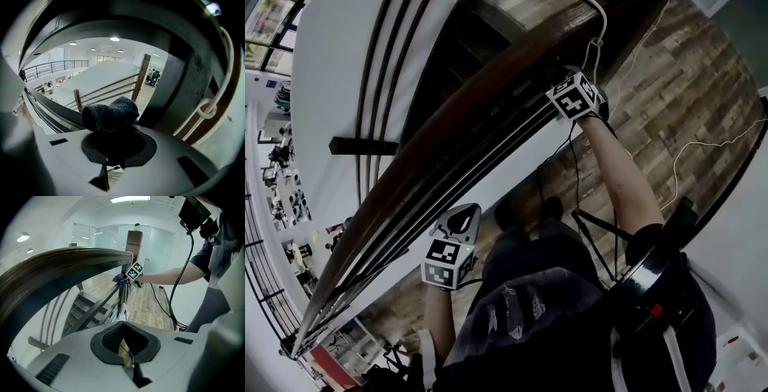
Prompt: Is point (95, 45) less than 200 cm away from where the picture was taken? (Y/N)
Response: N.

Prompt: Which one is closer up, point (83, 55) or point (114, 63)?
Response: point (114, 63)

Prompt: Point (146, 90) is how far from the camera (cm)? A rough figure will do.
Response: 293

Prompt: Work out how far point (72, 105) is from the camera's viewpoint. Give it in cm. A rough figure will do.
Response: 224

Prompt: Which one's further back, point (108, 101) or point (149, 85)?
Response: point (149, 85)

